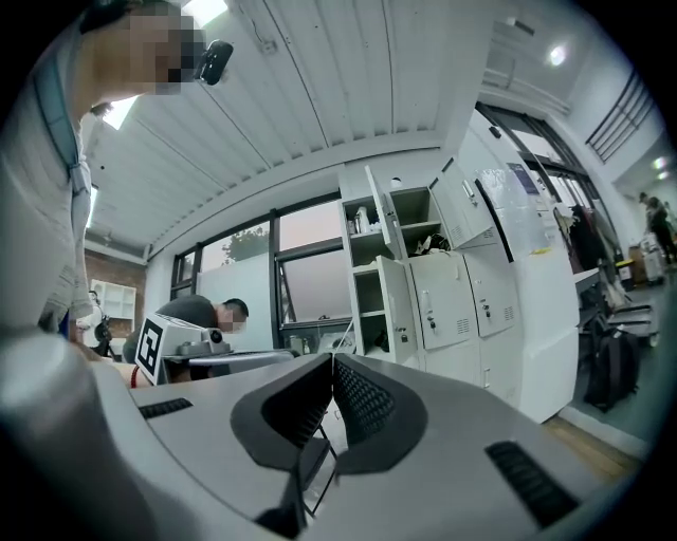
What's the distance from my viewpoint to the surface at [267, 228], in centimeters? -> 211 centimetres
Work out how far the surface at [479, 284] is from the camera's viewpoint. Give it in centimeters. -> 63 centimetres
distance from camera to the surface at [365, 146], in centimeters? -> 143 centimetres
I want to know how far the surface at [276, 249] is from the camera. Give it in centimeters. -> 187 centimetres
